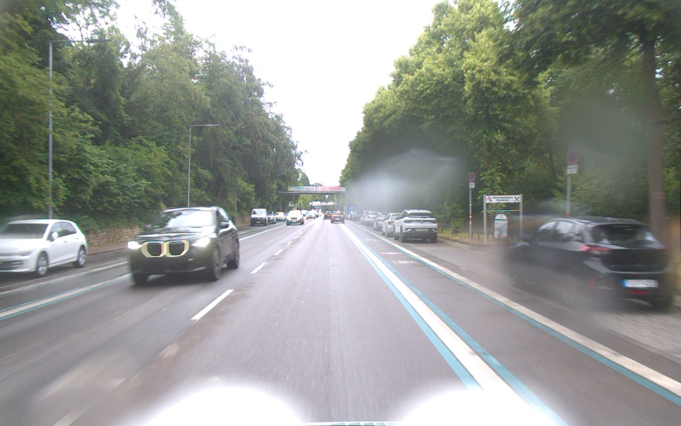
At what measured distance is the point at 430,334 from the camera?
712 centimetres

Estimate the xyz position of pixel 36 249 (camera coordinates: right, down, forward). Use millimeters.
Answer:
(-8175, 1010, 15116)

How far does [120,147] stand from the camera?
3721 cm

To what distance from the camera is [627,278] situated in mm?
8704

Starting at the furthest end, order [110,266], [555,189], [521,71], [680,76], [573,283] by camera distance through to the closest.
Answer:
[555,189], [680,76], [110,266], [521,71], [573,283]

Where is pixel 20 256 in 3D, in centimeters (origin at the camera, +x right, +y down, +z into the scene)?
(-838, 115, 1473)

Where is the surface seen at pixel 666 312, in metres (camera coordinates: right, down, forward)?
(5.06, 1.55, 9.03)

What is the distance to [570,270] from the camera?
967 centimetres

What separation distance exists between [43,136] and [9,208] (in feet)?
18.3

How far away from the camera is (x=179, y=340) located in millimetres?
6763

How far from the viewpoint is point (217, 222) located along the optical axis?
614 inches

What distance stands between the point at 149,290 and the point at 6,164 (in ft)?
47.0

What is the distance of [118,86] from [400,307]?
30.4m

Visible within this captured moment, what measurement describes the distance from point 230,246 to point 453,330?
27.0 feet

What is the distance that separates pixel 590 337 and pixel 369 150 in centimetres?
4278

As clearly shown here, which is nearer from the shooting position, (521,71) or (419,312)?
(419,312)

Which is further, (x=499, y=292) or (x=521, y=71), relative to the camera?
(x=521, y=71)

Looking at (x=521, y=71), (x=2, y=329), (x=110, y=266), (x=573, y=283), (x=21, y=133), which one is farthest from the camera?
(x=21, y=133)

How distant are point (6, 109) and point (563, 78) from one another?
26.1 metres

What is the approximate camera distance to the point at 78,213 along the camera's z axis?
29920mm

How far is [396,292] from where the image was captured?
1067 centimetres

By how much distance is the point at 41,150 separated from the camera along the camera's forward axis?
2223 cm

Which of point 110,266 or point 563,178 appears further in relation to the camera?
point 563,178
